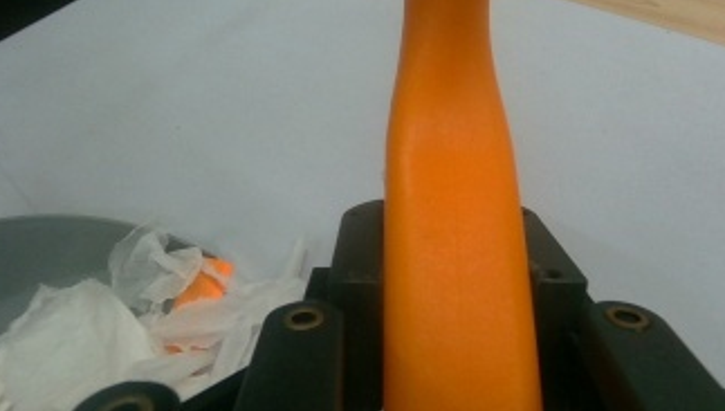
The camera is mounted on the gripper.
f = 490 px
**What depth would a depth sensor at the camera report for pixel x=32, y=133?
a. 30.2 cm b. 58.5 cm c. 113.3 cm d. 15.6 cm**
a.

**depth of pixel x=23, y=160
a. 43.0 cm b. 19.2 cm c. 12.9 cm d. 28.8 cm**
d.

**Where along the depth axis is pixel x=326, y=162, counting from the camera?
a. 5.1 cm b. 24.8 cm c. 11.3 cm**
b.

